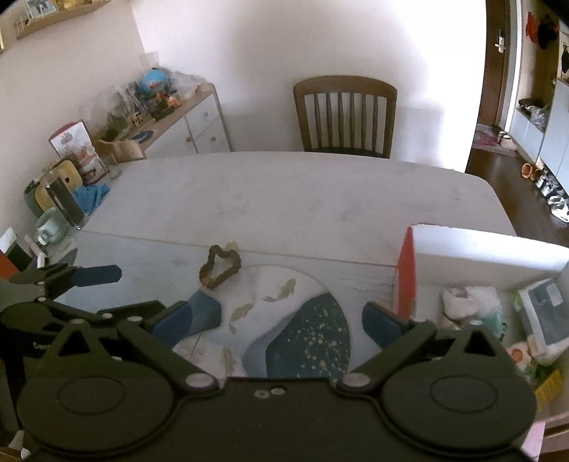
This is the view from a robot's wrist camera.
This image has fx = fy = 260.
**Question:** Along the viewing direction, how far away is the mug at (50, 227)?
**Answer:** 0.508 m

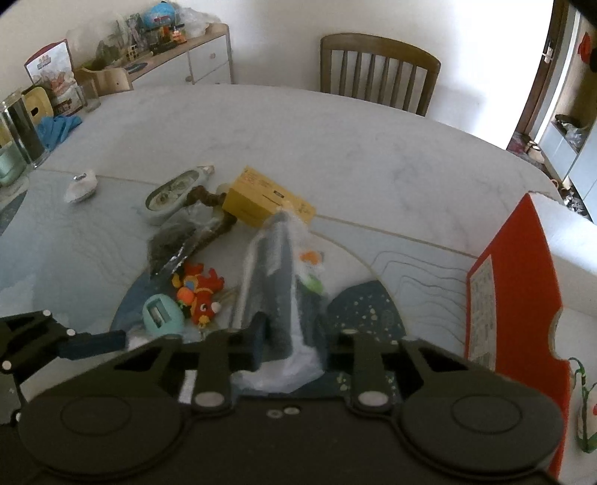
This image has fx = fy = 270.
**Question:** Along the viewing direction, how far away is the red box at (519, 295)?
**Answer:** 0.131 m

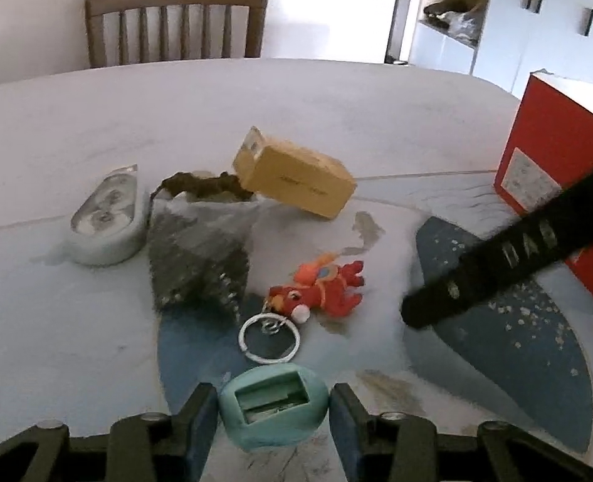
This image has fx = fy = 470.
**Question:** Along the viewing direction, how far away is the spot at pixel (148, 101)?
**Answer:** 0.434 m

